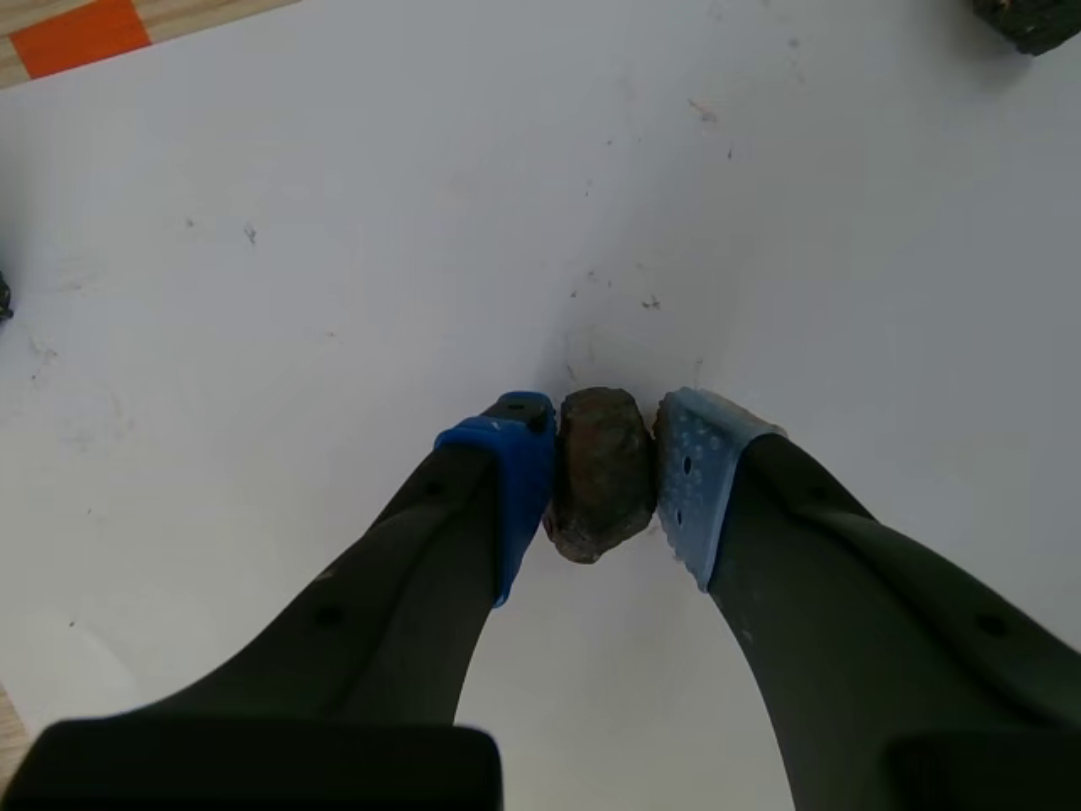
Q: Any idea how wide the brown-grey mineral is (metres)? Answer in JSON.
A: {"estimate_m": 0.019}
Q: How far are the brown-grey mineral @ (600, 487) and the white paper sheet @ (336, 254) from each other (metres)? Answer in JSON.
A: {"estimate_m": 0.060}
